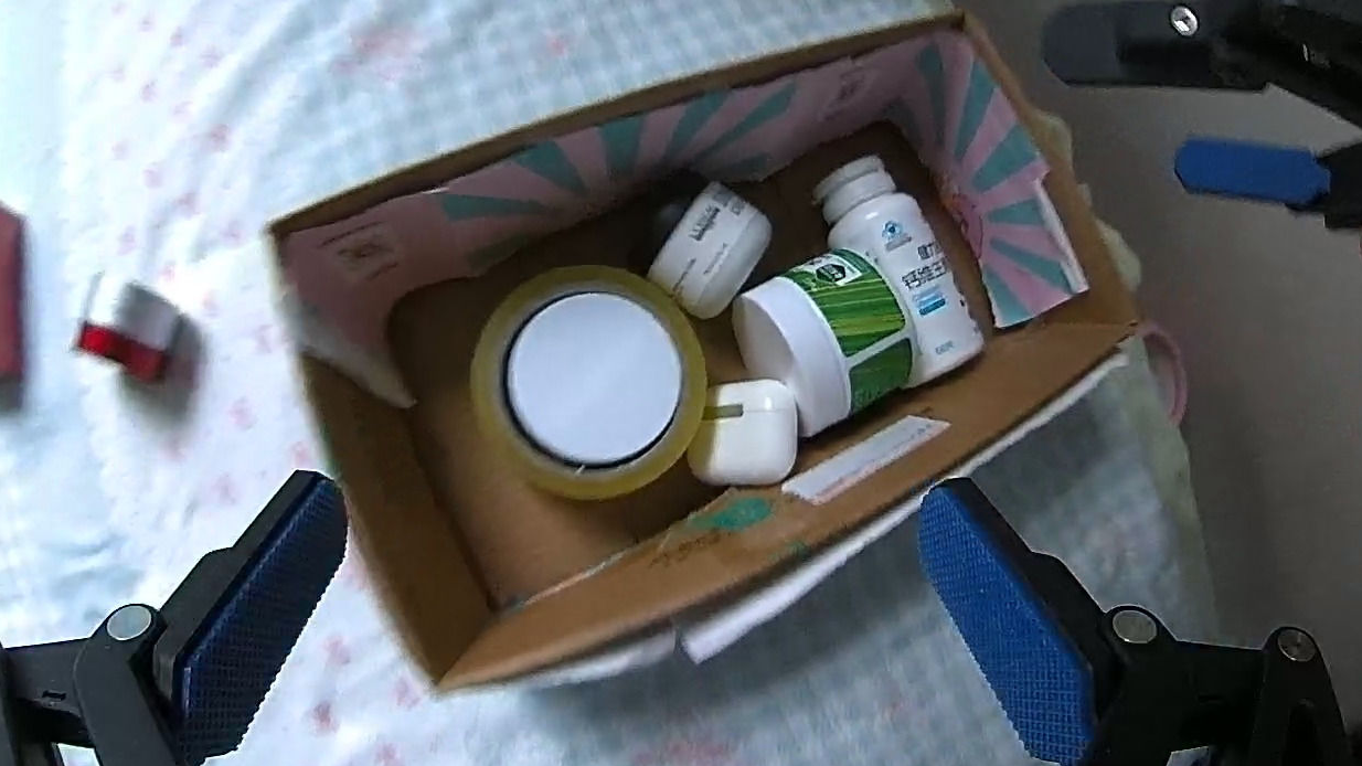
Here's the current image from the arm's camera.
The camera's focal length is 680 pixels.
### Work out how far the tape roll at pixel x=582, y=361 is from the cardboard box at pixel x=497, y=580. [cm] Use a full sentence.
The actual distance between the tape roll at pixel x=582, y=361 and the cardboard box at pixel x=497, y=580 is close to 10.7cm.

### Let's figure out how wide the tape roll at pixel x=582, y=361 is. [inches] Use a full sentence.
The real width of the tape roll at pixel x=582, y=361 is roughly 3.6in.

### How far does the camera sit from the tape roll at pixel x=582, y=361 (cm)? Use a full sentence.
The tape roll at pixel x=582, y=361 lies at roughly 27.1cm from the camera.

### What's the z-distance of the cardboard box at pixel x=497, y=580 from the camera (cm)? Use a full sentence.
The distance from the camera to the cardboard box at pixel x=497, y=580 is 27.7cm.

